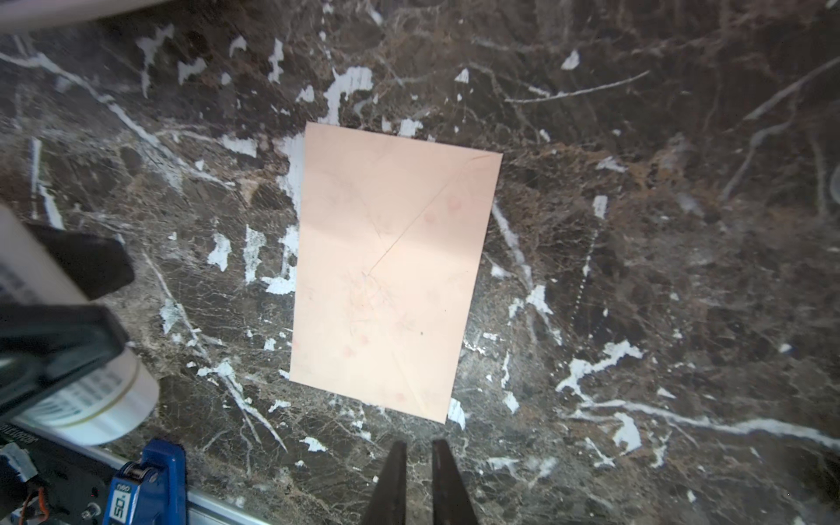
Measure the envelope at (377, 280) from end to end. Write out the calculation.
Physical span ≈ 16.0 cm
Edges: (355, 398), (404, 138)
Apparent span = √((404 − 355)² + (398 − 138)²) = 265 px
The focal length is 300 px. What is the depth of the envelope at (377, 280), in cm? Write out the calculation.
Distance from the camera = focal length × physical span ÷ apparent span = 300 × 16.0 ÷ 265 = 18.1 cm
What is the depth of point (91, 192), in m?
0.20
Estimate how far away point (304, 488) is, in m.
0.23
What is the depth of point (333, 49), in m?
0.16
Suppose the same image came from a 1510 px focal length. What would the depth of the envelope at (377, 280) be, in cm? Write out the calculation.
Distance from the camera = focal length × physical span ÷ apparent span = 1510 × 16.0 ÷ 265 = 91.2 cm
